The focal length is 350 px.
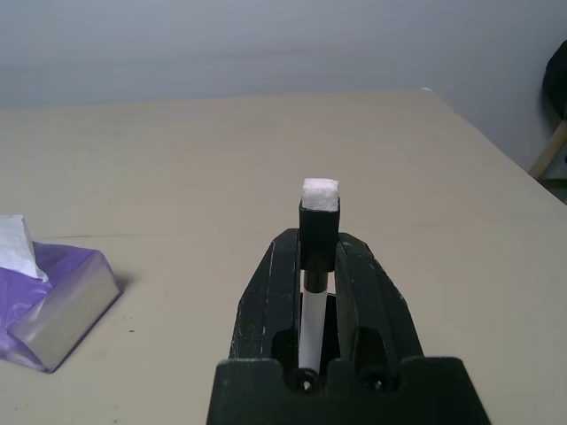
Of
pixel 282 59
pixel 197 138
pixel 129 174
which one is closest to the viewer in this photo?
pixel 129 174

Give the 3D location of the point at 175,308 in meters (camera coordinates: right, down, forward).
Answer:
(-0.105, 0.098, 0.349)

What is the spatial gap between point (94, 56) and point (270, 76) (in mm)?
568

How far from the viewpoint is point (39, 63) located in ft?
3.693

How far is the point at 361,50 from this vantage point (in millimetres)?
1070

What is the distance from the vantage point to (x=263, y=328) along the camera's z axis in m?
0.079

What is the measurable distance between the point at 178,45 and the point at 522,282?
109.1 cm

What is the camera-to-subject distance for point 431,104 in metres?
0.832

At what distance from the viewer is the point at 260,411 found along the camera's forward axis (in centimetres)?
5.7

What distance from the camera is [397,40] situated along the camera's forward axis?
105.0cm

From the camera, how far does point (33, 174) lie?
25.18 inches

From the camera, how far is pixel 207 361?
29.8 cm

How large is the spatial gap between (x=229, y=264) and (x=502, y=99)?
3.819 feet

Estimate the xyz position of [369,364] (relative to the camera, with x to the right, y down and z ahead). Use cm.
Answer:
(2.0, 3.4, 7.7)

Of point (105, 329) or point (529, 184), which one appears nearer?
point (105, 329)

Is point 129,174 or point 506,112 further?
point 506,112

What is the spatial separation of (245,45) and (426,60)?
563mm
